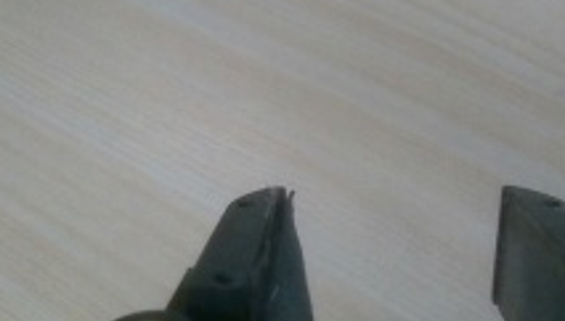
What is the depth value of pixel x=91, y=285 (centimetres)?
Around 17.7 cm.
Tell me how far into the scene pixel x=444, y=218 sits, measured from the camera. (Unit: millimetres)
I'd say 166 mm.
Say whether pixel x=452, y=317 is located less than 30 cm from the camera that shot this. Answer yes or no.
yes
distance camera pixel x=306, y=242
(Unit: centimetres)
Maybe 17.1 cm.
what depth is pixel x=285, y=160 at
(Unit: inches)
The camera is 7.2 in from pixel x=285, y=160.
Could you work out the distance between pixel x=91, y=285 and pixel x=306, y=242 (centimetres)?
Approximately 6.6 cm.
